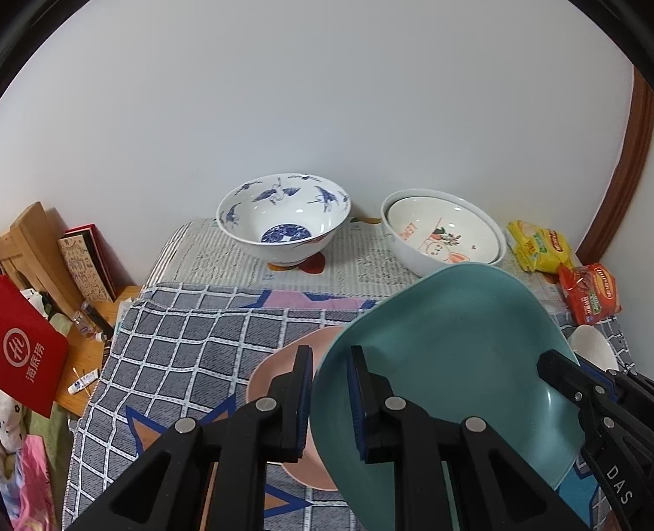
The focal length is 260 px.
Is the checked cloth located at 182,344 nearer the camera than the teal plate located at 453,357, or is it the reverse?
The teal plate is closer.

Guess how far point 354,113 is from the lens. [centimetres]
I'd say 35.7 cm.

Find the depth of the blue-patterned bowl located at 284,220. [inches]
I'd say 16.6 in.

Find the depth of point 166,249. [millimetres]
Roughly 403 mm.

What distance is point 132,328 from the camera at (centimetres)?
Depth: 28.0 cm.

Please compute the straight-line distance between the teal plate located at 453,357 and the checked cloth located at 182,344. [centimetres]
Around 28.0 cm.

